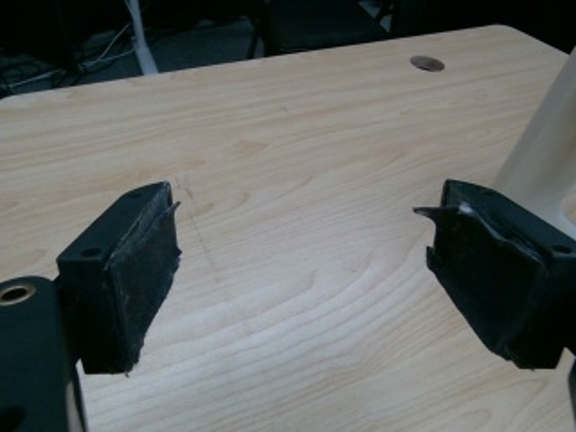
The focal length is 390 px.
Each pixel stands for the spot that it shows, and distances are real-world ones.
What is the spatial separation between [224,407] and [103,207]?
0.194m

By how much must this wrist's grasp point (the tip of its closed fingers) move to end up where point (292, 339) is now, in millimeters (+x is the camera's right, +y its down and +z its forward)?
(0, 86, 151)

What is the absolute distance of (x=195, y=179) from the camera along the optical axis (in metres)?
0.358

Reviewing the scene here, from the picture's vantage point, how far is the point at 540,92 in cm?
53.0

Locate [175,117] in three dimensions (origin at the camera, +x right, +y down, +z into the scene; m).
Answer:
(-0.123, -0.107, 0.423)

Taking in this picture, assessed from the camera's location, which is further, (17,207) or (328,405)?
(17,207)

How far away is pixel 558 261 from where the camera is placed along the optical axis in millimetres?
70

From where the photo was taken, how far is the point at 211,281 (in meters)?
0.284

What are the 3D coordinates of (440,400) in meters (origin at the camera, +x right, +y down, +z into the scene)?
(0.093, 0.113, 0.239)

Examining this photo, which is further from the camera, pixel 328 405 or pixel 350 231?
pixel 350 231

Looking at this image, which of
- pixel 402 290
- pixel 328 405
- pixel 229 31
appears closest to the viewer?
pixel 328 405

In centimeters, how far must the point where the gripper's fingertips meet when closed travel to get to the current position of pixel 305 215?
22.9

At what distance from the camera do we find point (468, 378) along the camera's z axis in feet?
0.818

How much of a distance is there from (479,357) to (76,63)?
189.5 centimetres

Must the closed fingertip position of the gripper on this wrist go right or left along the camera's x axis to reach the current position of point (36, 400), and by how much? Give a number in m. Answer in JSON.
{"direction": "left", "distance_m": 0.034}

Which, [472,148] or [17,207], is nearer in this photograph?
[17,207]

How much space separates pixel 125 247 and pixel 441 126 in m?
0.442

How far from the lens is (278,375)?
0.242 meters

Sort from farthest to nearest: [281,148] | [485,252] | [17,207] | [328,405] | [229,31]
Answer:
1. [229,31]
2. [281,148]
3. [17,207]
4. [328,405]
5. [485,252]

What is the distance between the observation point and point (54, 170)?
35.1 cm

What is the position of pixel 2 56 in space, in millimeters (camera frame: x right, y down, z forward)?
(-1346, -751, 1802)

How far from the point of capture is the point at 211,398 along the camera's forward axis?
0.752ft

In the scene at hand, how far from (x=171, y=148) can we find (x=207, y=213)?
9.8 centimetres

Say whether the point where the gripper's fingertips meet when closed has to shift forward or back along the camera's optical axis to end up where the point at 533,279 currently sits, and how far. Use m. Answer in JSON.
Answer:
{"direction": "back", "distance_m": 0.034}

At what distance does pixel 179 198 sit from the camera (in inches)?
13.34

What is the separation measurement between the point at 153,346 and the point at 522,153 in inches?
10.63

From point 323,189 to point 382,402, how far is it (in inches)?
7.38
